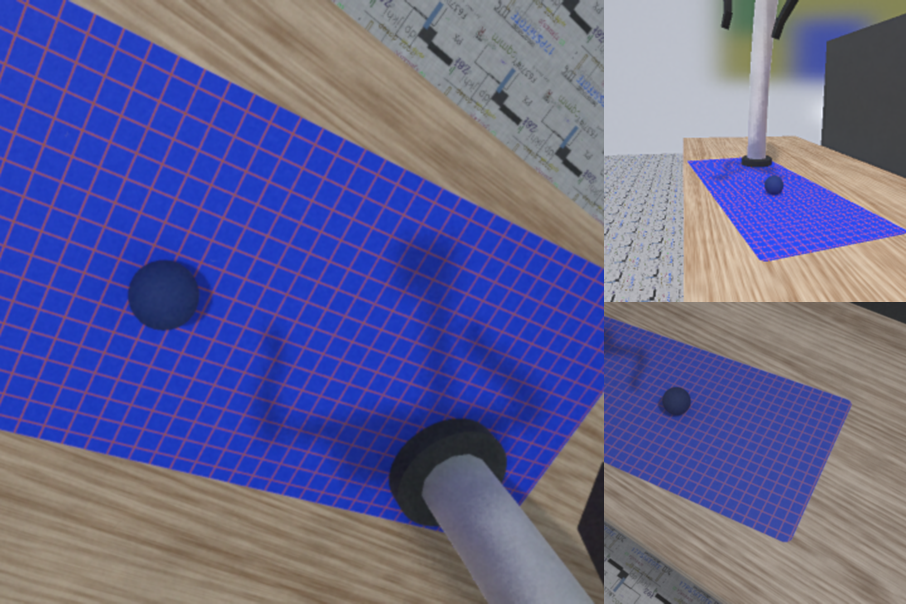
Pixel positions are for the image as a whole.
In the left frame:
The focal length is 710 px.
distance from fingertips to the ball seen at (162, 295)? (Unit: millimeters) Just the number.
275
